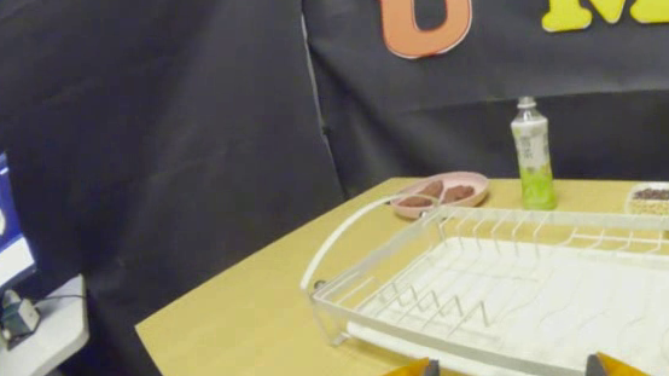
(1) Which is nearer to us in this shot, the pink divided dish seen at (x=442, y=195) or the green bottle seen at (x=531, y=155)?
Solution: the green bottle
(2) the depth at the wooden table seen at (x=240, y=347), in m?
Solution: The wooden table seen at (x=240, y=347) sits about 0.446 m away.
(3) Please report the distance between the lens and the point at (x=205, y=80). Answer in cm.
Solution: Around 96.4 cm.
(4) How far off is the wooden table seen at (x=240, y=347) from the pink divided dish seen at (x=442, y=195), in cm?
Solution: I get 53.3 cm.
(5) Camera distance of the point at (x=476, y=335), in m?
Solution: 0.319 m, roughly.
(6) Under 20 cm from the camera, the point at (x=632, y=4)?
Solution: No
